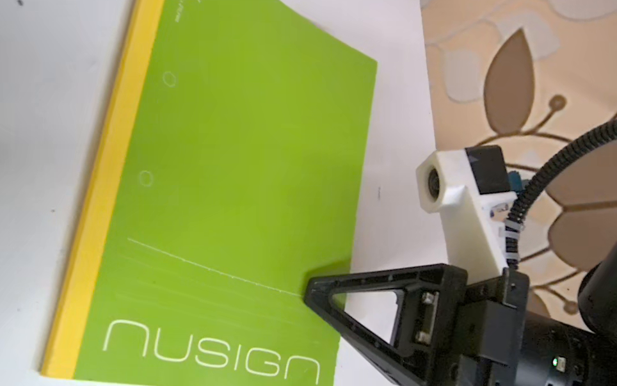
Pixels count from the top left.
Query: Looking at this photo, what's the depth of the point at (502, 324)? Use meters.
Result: Approx. 0.222 m
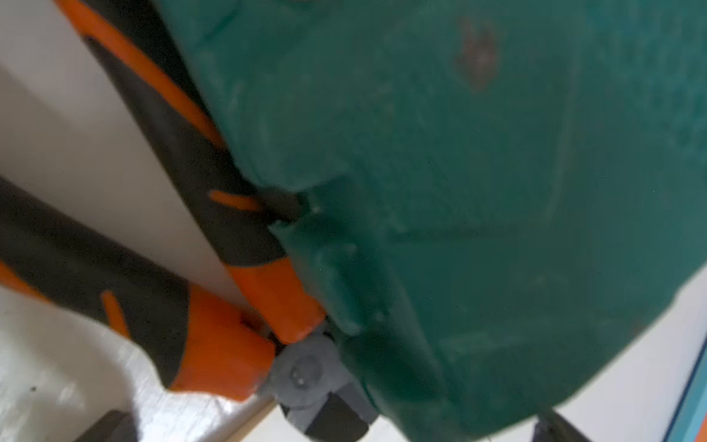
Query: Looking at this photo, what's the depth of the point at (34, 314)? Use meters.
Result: Approx. 0.083 m
